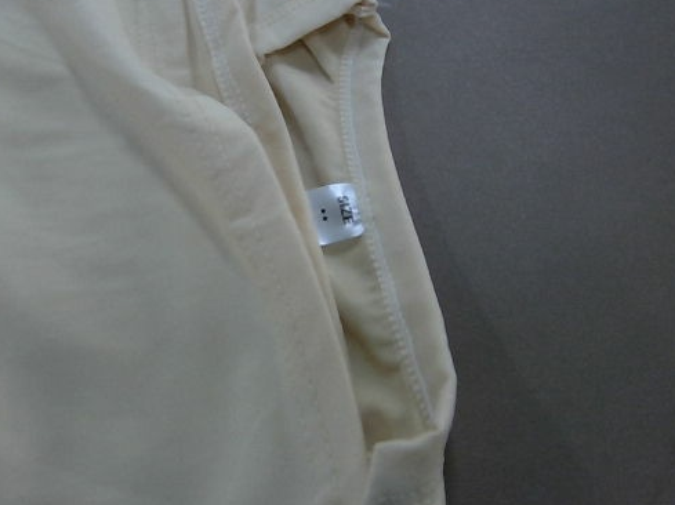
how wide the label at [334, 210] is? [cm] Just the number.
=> 1.5
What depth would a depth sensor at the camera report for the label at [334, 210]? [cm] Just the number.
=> 21.1
